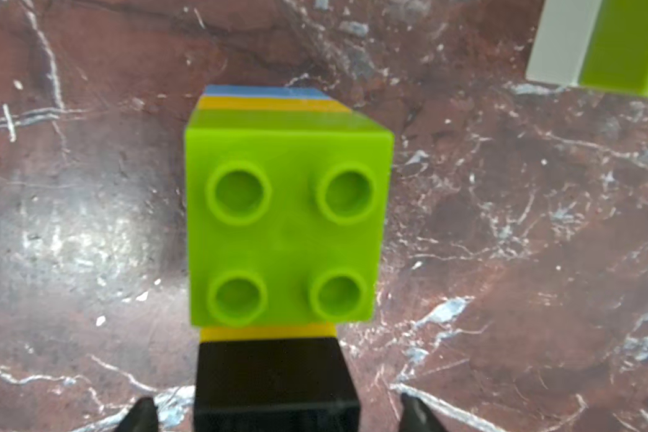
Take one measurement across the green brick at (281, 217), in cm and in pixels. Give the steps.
Actual size ≈ 3.0 cm
Edge pixels: (187, 217), (384, 217)
Apparent size = 384 - 187 = 197 px
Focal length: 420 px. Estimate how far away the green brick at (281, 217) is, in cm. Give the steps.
Depth = focal length · actual size / apparent size = 420 · 3.0 / 197 = 6.4 cm
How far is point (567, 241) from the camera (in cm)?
14.3
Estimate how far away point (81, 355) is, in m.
0.134
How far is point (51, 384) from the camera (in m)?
0.136
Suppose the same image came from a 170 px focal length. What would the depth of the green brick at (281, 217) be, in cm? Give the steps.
Depth = focal length · actual size / apparent size = 170 · 3.0 / 197 = 2.6 cm
